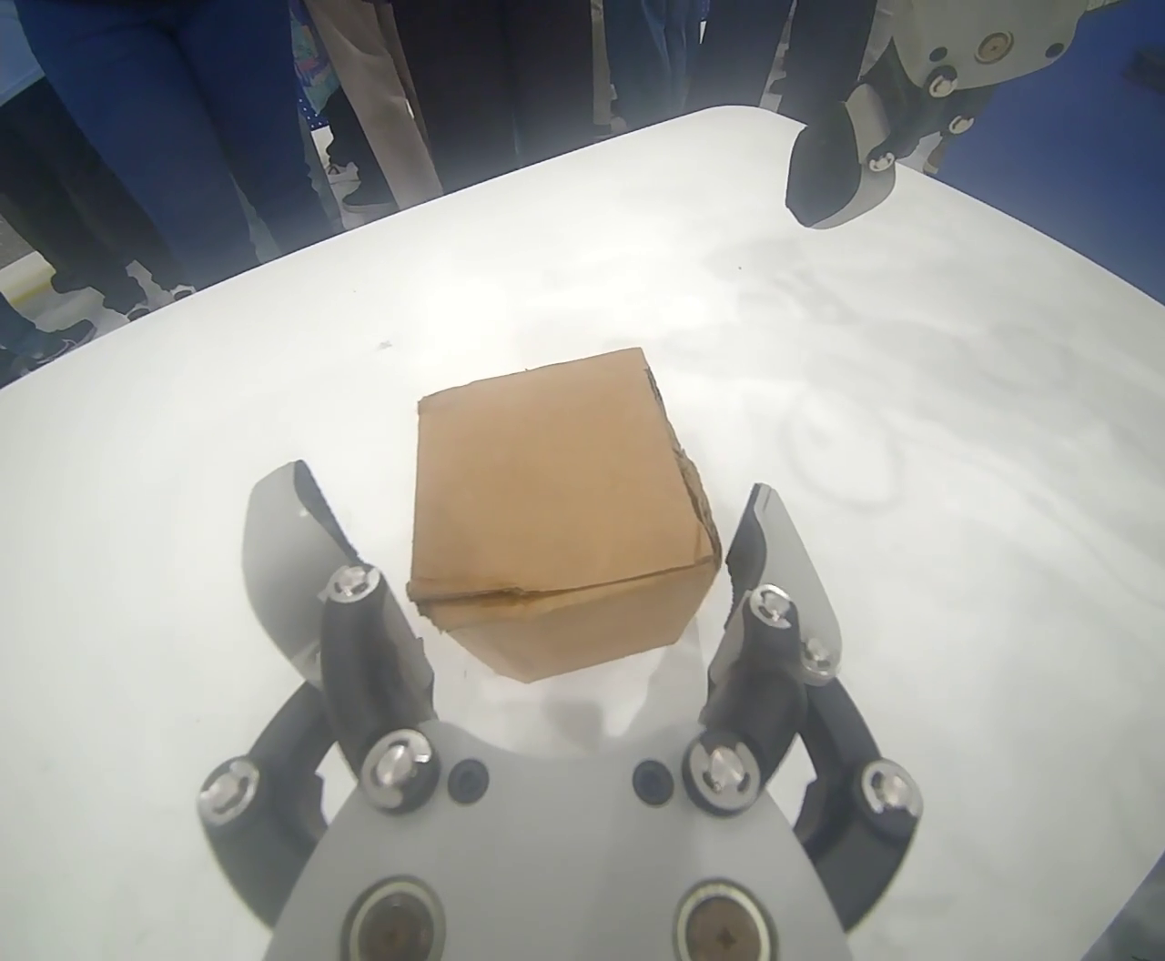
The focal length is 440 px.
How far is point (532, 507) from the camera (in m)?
0.123
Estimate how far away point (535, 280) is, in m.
0.323
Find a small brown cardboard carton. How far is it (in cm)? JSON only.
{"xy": [568, 545], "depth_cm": 11.4}
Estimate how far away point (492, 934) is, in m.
0.043
